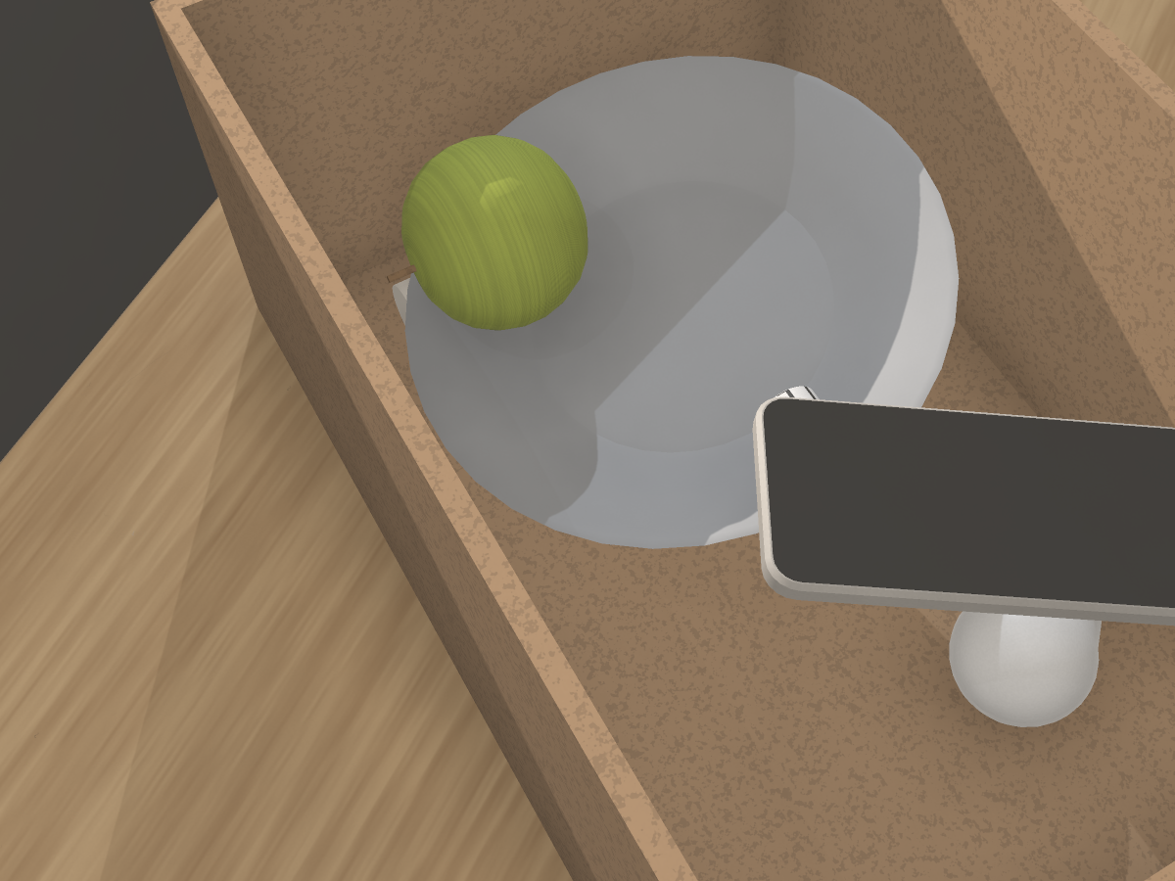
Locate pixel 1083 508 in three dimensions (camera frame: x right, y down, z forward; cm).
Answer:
(14.7, 2.0, 42.4)

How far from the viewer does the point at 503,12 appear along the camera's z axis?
1.748ft

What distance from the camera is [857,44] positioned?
1.880 ft

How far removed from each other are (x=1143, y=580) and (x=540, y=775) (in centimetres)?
18.7

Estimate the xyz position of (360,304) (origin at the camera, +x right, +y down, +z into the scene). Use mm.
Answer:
(-96, -57, 603)

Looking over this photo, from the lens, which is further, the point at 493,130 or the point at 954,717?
the point at 493,130

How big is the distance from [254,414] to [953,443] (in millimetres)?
287

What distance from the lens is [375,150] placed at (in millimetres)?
556

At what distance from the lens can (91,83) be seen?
966 millimetres

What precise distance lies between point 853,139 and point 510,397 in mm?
154

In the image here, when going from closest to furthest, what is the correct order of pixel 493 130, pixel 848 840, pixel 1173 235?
pixel 1173 235 → pixel 848 840 → pixel 493 130

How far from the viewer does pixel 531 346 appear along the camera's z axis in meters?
0.524

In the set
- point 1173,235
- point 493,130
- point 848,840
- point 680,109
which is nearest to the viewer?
point 1173,235

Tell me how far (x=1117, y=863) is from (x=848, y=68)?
1.059ft

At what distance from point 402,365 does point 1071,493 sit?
27.8 centimetres

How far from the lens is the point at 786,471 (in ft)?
1.380

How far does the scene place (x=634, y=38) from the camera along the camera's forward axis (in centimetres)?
58.3

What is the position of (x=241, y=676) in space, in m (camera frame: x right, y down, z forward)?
(-0.127, 0.087, 0.524)

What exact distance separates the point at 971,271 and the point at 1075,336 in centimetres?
5.9

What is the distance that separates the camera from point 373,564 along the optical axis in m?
0.547

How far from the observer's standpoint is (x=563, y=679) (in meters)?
0.345

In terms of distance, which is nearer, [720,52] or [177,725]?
[177,725]

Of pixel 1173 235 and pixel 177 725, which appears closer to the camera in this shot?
pixel 1173 235
